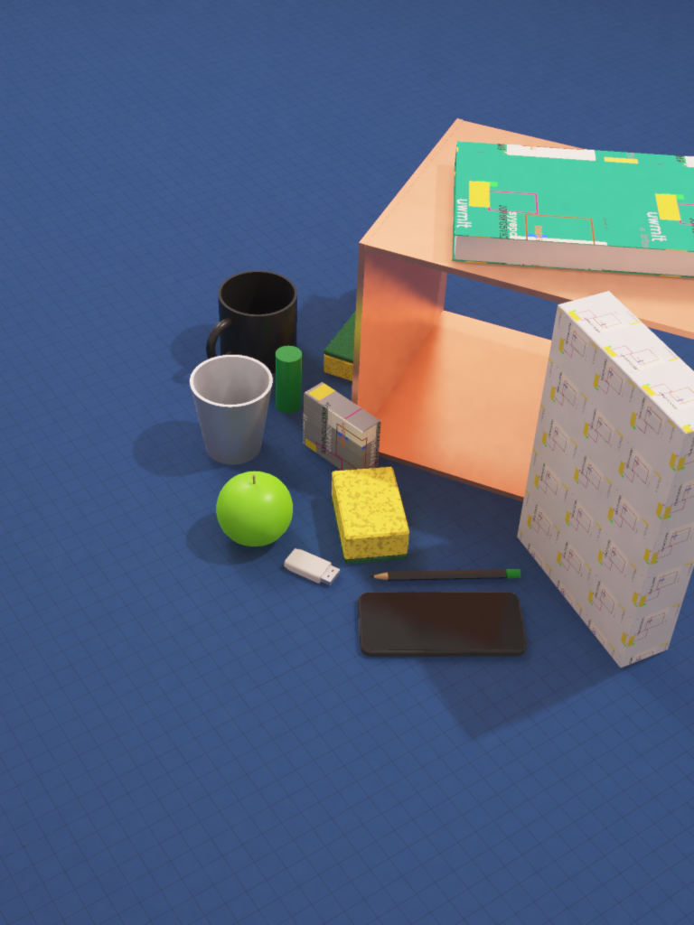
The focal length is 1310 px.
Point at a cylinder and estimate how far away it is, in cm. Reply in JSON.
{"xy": [288, 379], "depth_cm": 138.0}
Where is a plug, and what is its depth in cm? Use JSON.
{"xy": [311, 566], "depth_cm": 123.3}
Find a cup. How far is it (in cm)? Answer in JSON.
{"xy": [231, 423], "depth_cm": 129.8}
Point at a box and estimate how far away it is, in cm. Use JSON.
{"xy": [614, 477], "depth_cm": 109.0}
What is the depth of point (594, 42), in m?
2.115
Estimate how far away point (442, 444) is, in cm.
137.2
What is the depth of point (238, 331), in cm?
142.1
